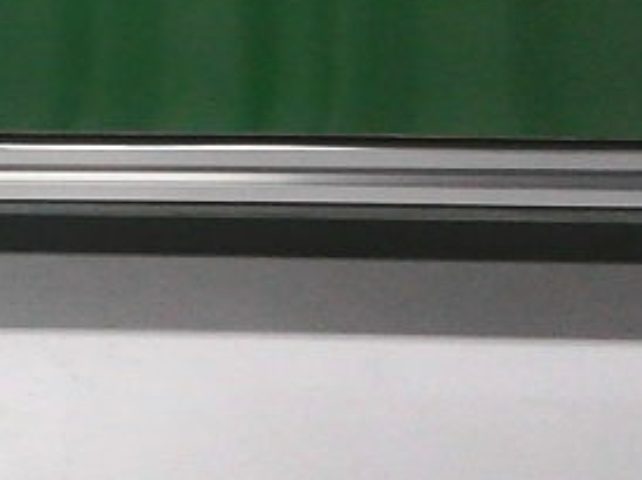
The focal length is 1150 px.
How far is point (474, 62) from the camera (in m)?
0.40
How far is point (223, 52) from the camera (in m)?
0.41
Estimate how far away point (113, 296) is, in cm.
39.4
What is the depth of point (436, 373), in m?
0.36
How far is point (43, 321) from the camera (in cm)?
38.3
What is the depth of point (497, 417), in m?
0.34
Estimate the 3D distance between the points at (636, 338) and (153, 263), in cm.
16.3
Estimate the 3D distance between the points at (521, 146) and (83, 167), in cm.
13.6
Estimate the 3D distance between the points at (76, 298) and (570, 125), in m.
0.17
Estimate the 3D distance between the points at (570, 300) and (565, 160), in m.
0.06
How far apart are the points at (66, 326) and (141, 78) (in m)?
0.09
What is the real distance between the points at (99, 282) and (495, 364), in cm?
13.5
